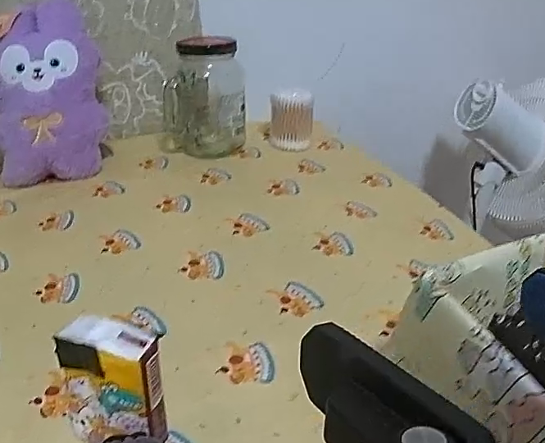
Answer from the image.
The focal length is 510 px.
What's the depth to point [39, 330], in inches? I'd estimate 12.6 inches.
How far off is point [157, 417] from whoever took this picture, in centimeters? Depth: 23.0 centimeters.
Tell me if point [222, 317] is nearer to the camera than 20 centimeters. no
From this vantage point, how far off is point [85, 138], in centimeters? 53.3 centimeters or so.
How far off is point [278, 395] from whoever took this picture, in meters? Point [278, 395] sits about 0.289 meters away.
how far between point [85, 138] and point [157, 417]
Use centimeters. I'd say 38.9 centimeters.
